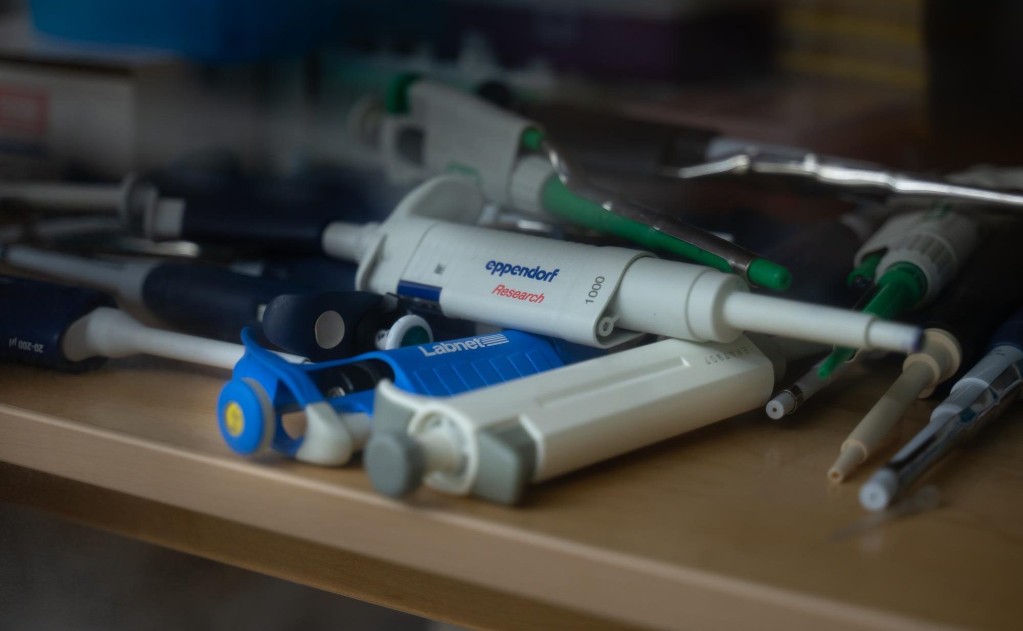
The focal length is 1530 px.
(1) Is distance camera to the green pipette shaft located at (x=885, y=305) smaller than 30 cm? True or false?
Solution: false
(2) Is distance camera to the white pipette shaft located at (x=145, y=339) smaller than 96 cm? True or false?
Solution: true
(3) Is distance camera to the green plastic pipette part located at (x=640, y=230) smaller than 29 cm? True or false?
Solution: false
